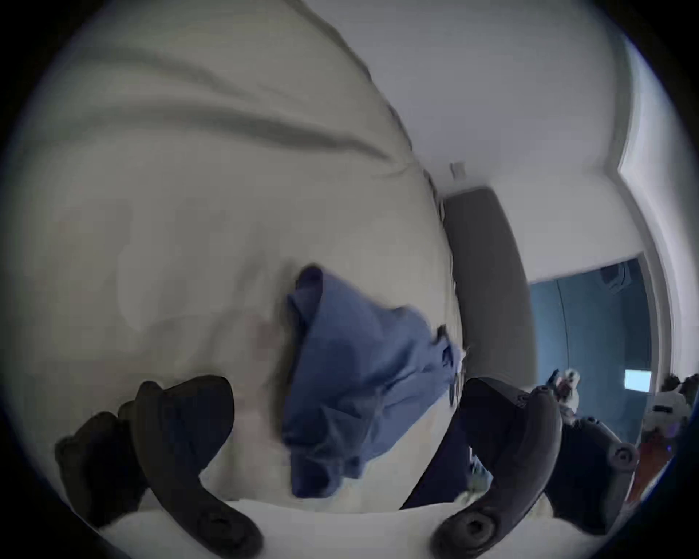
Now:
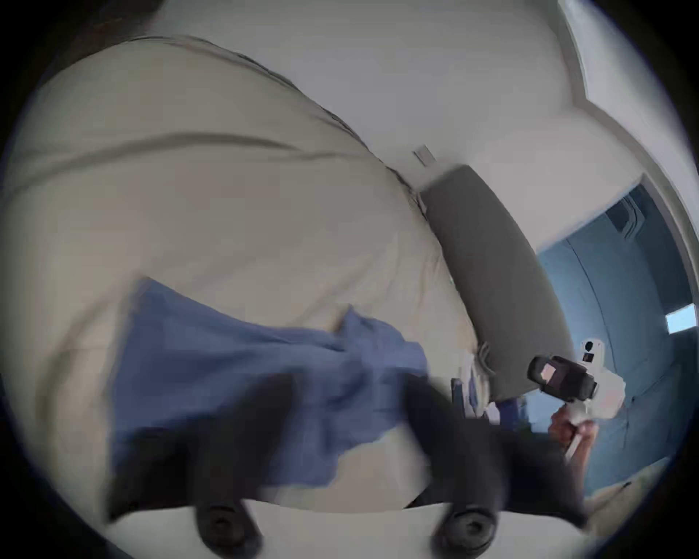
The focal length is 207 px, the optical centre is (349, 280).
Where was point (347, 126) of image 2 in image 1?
[400, 122]
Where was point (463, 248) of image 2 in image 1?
[470, 262]
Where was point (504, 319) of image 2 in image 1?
[489, 332]
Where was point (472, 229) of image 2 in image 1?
[481, 248]
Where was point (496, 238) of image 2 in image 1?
[500, 262]
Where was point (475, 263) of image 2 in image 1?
[477, 278]
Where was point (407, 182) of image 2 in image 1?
[434, 187]
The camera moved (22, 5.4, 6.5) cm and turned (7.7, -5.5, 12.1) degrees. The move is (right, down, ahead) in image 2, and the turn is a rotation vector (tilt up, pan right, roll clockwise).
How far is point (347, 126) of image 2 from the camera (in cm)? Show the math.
In image 1: (400, 122)
Lens distortion: too large to triangulate
Depth by eye ≈ 99.4 cm
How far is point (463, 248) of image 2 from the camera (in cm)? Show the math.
In image 1: (470, 262)
Lens distortion: too large to triangulate
Depth by eye ≈ 114.0 cm
